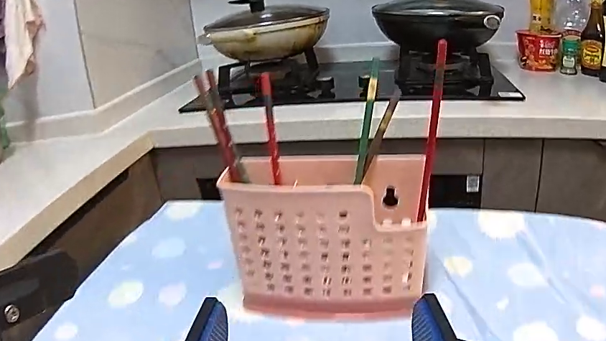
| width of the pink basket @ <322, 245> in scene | 18 cm. |
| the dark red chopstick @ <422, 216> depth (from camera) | 41 cm. |
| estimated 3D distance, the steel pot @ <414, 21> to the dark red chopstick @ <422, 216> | 66 cm. |
